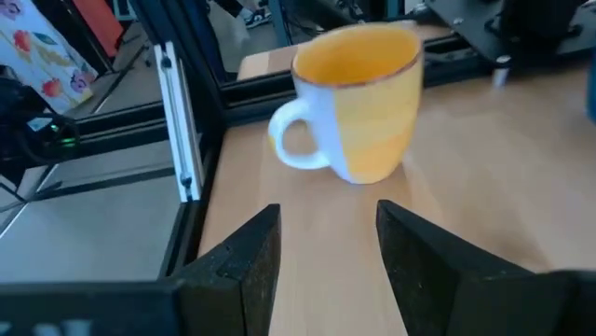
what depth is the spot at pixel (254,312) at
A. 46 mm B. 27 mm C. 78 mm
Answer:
C
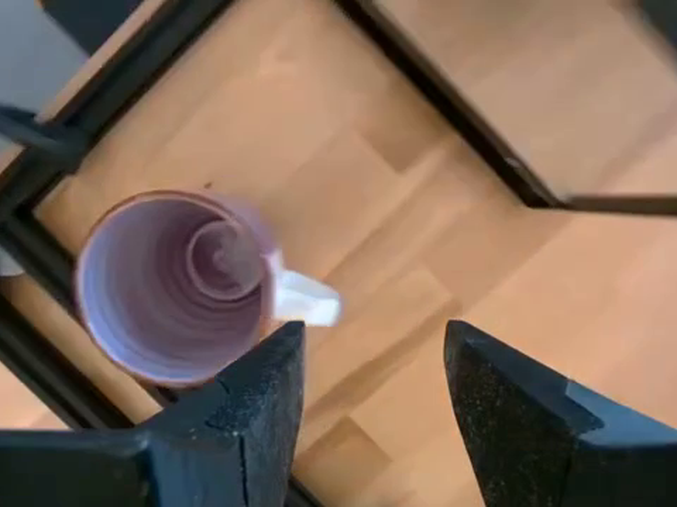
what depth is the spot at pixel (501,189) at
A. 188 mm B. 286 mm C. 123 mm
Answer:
B
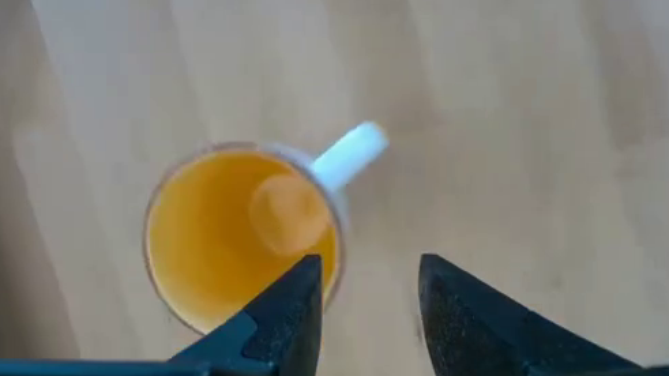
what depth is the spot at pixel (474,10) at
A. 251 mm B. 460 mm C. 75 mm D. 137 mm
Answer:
A
